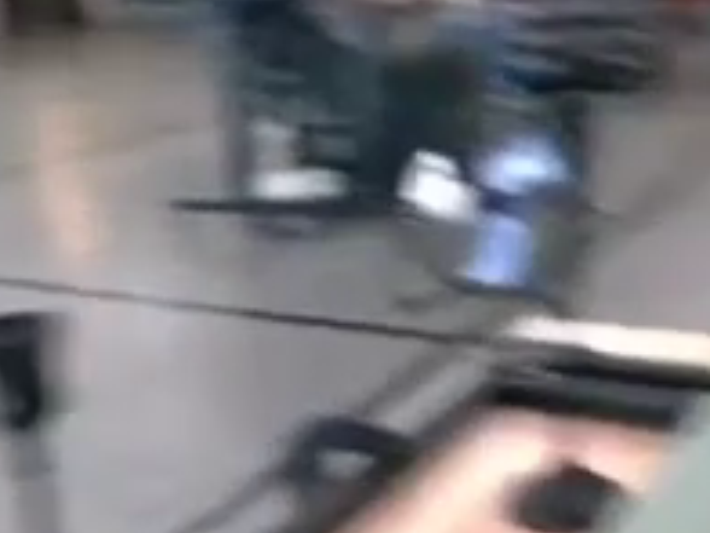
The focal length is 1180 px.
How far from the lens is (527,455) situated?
78.5 cm

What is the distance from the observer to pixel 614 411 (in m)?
0.817

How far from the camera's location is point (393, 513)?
71.8 centimetres

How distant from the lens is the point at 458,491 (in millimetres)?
745
